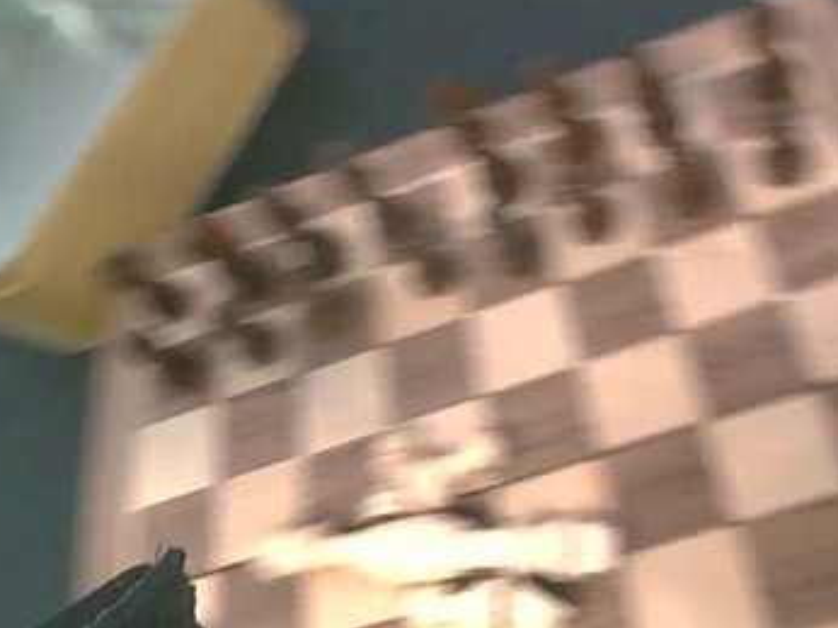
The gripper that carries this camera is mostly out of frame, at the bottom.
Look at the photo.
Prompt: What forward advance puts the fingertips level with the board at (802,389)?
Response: 14.3 centimeters from the fingertips.

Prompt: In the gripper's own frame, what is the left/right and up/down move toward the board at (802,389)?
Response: Go 6.6 centimeters to the right and 6.3 centimeters down.

